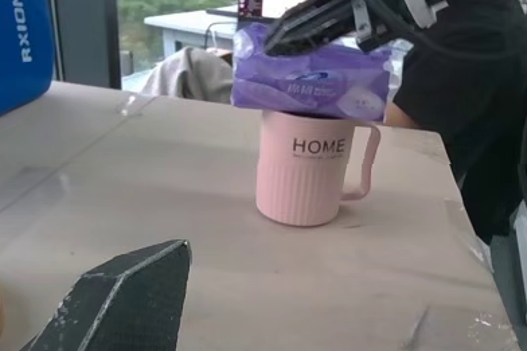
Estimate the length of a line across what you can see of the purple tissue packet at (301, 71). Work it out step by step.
Physical size ≈ 11.0 cm
Opposite edges: (234, 63), (389, 83)
Size in the image = √((389 − 234)² + (83 − 63)²) = 156 px
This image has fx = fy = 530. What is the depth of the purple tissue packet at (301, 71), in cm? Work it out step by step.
Distance from the camera = focal length × physical size / size in the image = 530 × 11.0 / 156 = 37.4 cm
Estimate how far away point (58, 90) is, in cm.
68.8
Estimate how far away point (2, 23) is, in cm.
54.1
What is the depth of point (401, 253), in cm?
42.6
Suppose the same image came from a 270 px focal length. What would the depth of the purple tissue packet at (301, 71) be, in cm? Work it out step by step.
Distance from the camera = focal length × physical size / size in the image = 270 × 11.0 / 156 = 19.0 cm
